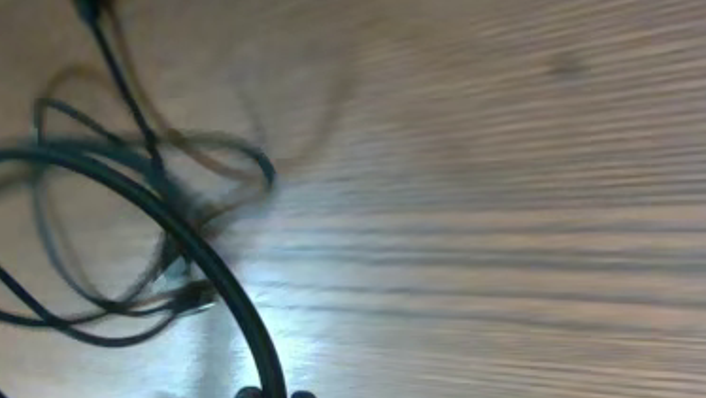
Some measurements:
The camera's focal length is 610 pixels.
**Question:** At what distance from the camera does the spot at pixel <667, 112> appear? Tell me briefly.
**Answer:** I'd estimate 14.3 cm.

**Question:** At what distance from the camera does the spot at pixel <676, 234> appear? Tell me briefly.
**Answer:** I'd estimate 15.4 cm.

**Question:** At what distance from the camera does the spot at pixel <672, 191> appear? Tell me briefly.
**Answer:** I'd estimate 15.0 cm.

**Question:** At what distance from the camera does the spot at pixel <648, 221> appear? Tell me briefly.
**Answer:** I'd estimate 15.5 cm.

**Question:** At what distance from the camera does the spot at pixel <482, 76> appear? Tell me briefly.
**Answer:** I'd estimate 15.8 cm.

**Question:** At what distance from the camera does the spot at pixel <593, 319> appear? Tell me briefly.
**Answer:** I'd estimate 17.3 cm.

**Question:** Taking depth into account, what's the distance between the spot at pixel <648, 221> and the spot at pixel <667, 112>? Tell me briefly.
**Answer:** They're about 2.7 cm apart.

